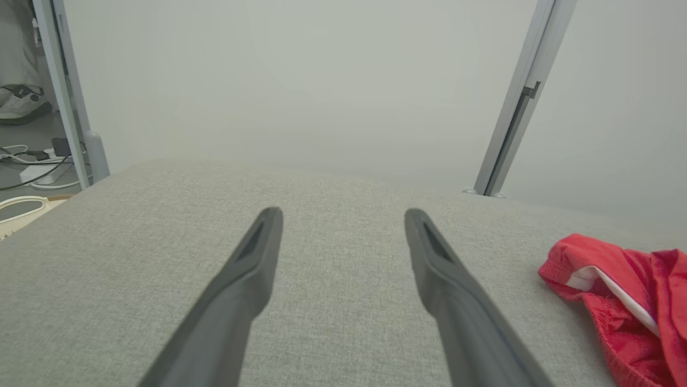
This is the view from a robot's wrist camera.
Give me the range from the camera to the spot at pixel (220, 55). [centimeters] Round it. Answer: The depth is 70 cm.
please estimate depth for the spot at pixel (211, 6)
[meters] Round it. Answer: I'd estimate 0.66 m.
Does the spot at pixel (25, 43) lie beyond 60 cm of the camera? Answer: yep
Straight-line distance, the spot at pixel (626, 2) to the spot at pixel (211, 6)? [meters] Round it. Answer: Around 0.80 m.
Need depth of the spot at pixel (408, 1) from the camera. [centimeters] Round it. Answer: Around 61 cm.
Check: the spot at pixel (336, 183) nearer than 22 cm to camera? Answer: nope
